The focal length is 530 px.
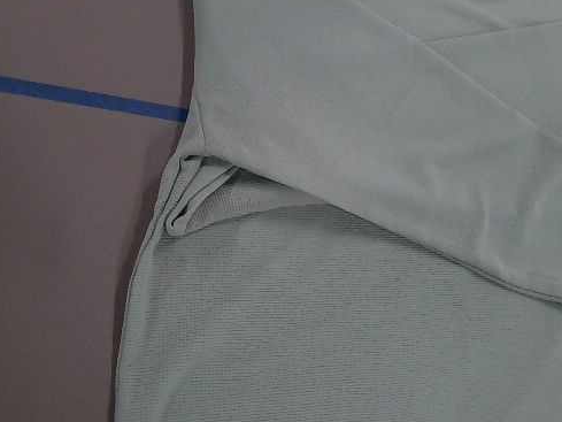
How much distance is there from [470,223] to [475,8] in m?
0.193

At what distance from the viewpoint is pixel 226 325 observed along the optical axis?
13.44 inches

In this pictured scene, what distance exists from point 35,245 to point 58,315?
4.4 centimetres

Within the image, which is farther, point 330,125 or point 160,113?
point 330,125

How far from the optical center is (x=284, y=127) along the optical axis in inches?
14.82

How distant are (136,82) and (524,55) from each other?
33.8 cm

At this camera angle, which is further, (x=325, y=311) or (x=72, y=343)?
(x=325, y=311)

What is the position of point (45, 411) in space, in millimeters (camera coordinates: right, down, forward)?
(-134, 114, 297)

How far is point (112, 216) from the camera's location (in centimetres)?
33.1

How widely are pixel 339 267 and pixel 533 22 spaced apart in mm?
307

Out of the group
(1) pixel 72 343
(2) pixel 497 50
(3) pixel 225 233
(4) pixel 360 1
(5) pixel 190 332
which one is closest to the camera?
(1) pixel 72 343

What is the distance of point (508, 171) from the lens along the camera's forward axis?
0.447 meters

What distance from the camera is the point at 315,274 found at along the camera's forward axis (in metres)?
0.371

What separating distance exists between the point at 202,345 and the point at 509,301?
0.815 feet

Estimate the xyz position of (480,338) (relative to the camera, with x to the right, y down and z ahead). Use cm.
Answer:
(15.3, 9.8, 40.9)

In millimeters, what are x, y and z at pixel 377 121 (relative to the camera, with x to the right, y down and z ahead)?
(73, -68, 410)

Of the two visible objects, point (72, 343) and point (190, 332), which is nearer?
point (72, 343)

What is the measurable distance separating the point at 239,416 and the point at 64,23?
0.275m

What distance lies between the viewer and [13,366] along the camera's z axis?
296 mm

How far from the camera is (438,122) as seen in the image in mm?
431

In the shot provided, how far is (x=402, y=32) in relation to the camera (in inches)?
17.19

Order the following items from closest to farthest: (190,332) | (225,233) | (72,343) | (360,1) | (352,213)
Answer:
(72,343) → (190,332) → (225,233) → (352,213) → (360,1)

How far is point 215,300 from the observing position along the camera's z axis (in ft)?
1.122
